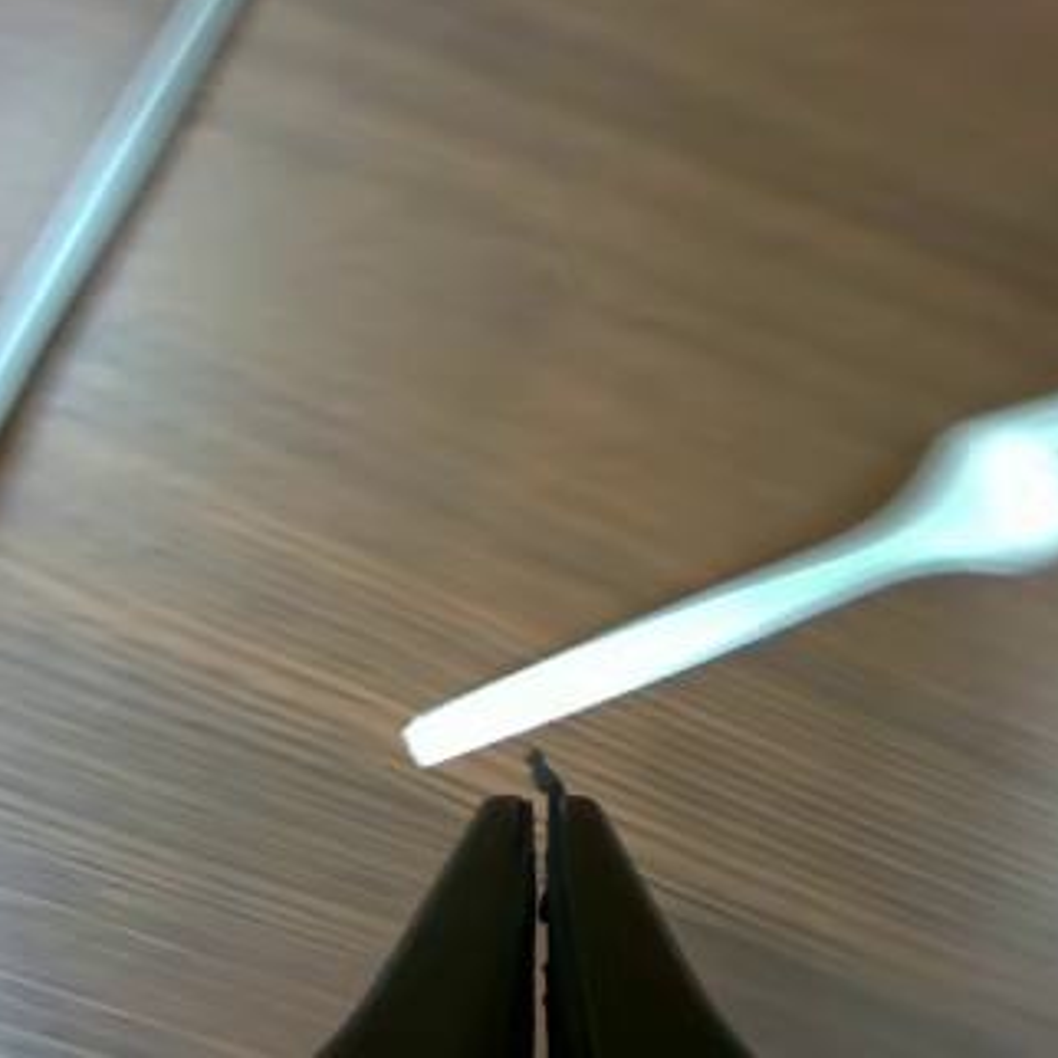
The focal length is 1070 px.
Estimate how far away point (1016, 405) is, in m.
0.22
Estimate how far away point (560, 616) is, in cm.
20.8
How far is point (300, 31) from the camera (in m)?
0.20
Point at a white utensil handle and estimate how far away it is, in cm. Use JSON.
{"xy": [836, 570], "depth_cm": 21.5}
